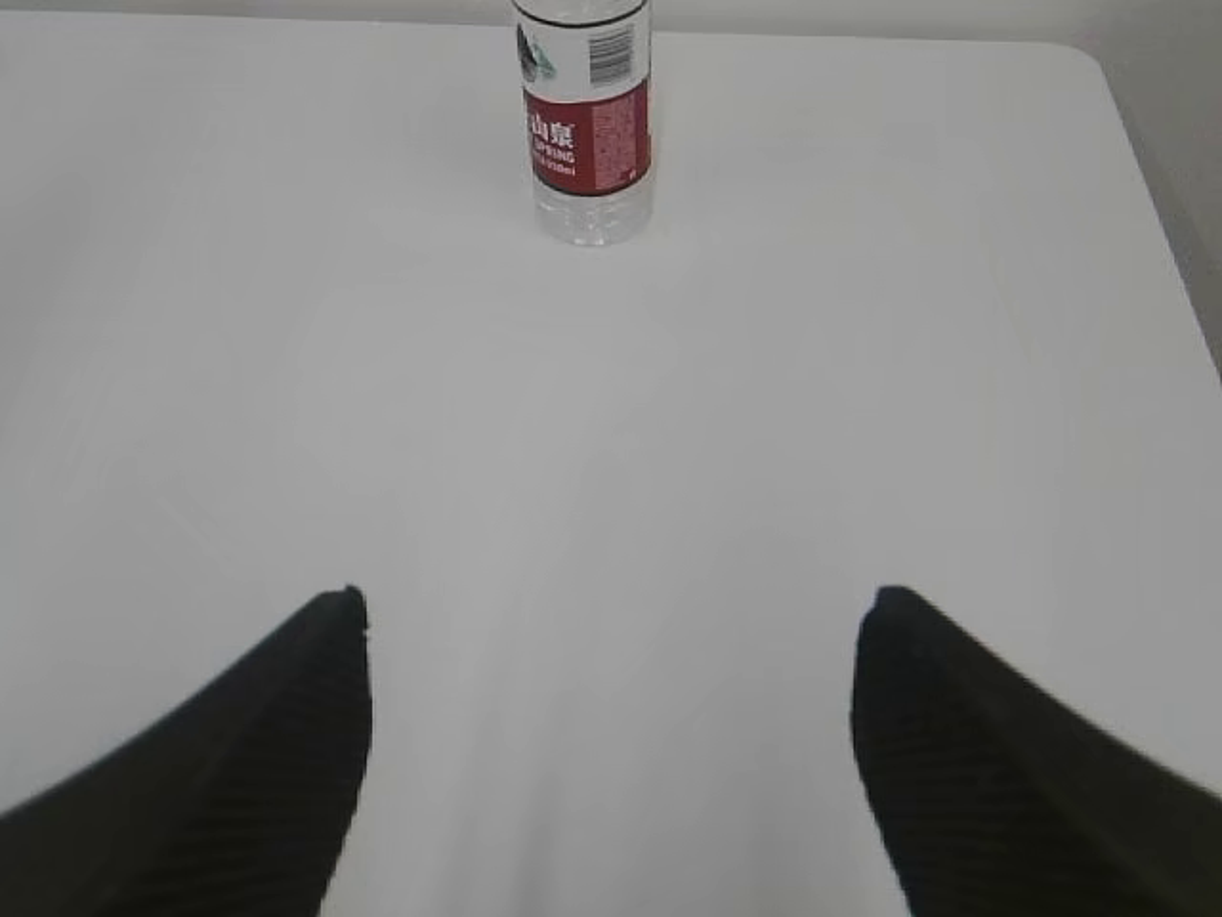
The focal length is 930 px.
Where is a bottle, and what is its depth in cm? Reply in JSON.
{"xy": [583, 48], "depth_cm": 40.2}
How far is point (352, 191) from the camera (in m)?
0.52
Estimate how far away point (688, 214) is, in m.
0.51
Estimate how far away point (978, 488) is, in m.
0.39
